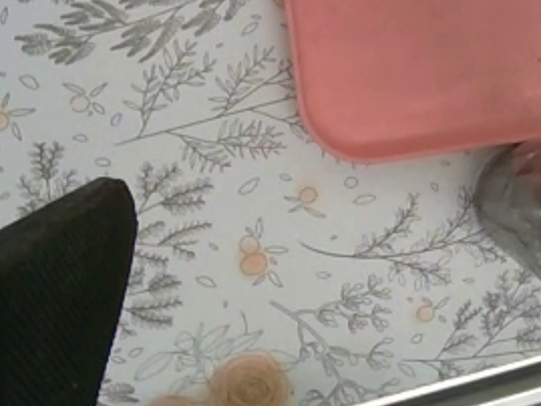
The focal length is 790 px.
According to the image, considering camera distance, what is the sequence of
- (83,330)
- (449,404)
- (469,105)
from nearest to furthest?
(83,330), (469,105), (449,404)

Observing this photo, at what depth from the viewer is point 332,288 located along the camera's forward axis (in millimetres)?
407

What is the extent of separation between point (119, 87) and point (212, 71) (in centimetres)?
4.3

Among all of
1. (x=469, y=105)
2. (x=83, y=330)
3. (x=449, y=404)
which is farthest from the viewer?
(x=449, y=404)

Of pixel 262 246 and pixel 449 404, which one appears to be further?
pixel 449 404

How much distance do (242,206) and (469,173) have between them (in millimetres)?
117

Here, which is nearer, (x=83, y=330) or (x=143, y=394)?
(x=83, y=330)

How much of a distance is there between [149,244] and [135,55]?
0.298 feet

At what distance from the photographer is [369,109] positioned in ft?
1.261

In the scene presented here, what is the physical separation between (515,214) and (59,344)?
0.259 meters

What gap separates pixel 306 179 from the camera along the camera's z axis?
39.3 centimetres

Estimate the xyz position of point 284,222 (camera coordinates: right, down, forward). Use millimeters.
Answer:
(8, 9, 397)

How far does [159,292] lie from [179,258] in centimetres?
1.9

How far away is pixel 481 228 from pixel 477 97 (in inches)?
2.69

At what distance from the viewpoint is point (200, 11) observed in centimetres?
37.0

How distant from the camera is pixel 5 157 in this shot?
37.8 centimetres

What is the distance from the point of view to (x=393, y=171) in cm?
39.6

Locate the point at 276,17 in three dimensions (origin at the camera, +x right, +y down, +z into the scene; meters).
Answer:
(0.003, -0.089, 0.374)

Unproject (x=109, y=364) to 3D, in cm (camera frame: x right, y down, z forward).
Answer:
(-7.6, 7.6, 40.4)

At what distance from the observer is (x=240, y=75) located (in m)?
0.379

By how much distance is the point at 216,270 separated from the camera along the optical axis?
399 millimetres

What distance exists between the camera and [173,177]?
38.7cm
